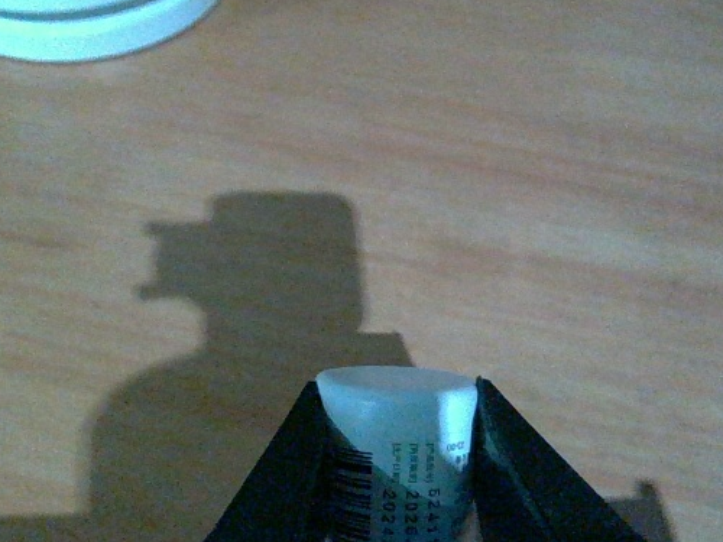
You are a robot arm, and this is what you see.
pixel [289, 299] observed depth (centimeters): 16.6
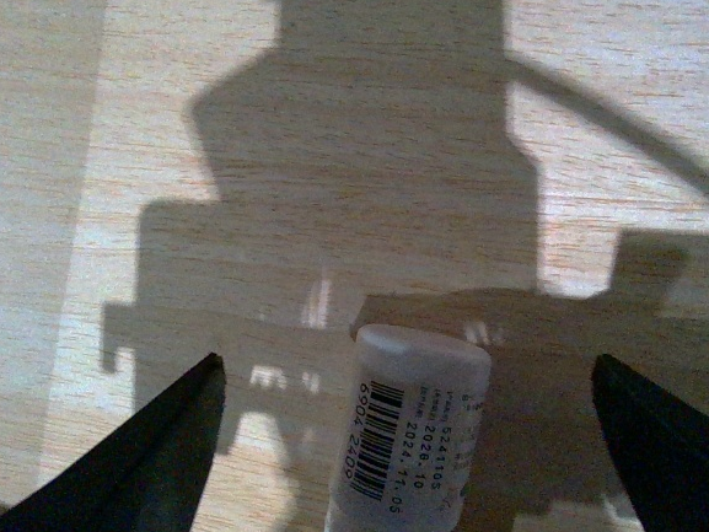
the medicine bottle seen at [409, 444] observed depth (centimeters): 9.2
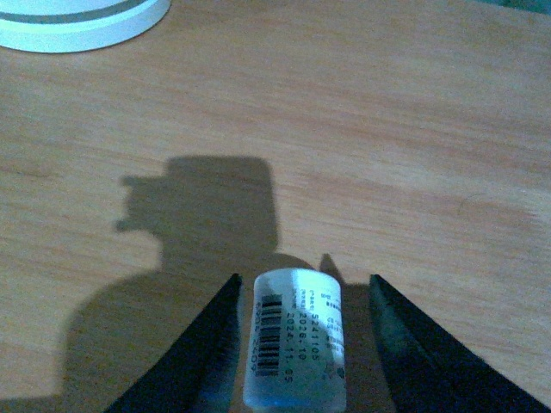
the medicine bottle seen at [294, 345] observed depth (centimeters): 9.0
